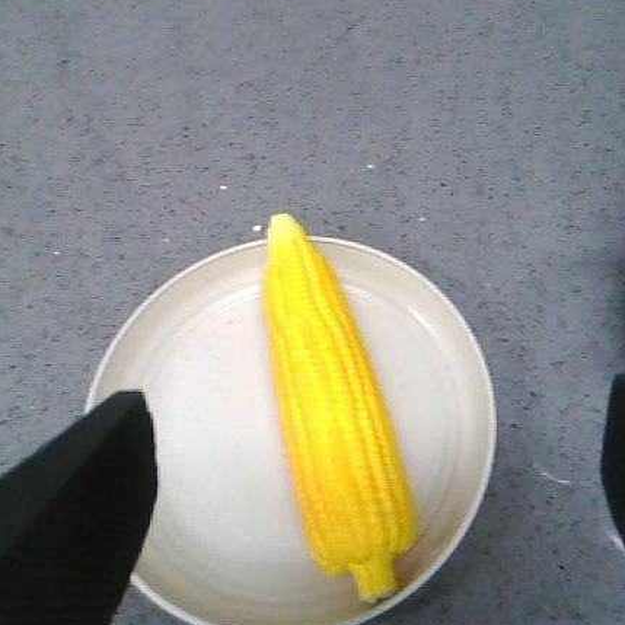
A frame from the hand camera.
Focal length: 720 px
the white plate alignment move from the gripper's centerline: 6.6 cm left, 17.7 cm down.
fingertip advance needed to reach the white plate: 15.1 cm.
